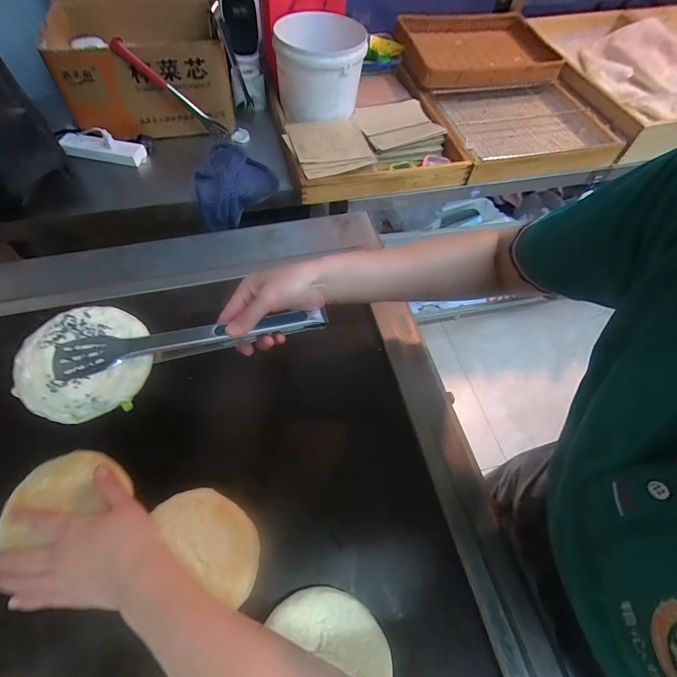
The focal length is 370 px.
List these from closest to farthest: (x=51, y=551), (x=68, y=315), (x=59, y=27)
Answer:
1. (x=51, y=551)
2. (x=68, y=315)
3. (x=59, y=27)

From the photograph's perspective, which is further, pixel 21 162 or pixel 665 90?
pixel 665 90

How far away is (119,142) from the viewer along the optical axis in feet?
3.062

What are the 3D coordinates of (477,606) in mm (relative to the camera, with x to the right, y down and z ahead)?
(135, 261, 371)

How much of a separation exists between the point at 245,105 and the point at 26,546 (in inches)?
43.52

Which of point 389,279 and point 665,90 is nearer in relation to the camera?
point 389,279

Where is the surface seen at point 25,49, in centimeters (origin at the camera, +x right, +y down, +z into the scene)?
(-83.4, -77.1, 97.1)

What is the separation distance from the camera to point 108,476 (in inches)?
14.85

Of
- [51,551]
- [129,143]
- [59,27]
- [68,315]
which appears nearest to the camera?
[51,551]

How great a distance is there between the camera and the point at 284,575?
374 millimetres

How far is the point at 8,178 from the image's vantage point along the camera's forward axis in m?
0.751

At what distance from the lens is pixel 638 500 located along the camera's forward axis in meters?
0.217

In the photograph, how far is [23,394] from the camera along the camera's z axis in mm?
353

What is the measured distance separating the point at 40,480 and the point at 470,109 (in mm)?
1253

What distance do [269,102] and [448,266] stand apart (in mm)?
924

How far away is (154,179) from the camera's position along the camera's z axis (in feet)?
3.130

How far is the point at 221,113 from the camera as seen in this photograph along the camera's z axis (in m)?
0.992

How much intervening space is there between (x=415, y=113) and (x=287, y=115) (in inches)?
13.80

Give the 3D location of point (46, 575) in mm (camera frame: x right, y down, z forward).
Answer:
(-260, 210, 327)

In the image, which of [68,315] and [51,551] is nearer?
[51,551]

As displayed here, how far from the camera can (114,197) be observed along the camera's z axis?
1000 millimetres

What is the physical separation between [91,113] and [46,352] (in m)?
0.862

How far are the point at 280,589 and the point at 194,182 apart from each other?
0.873 metres
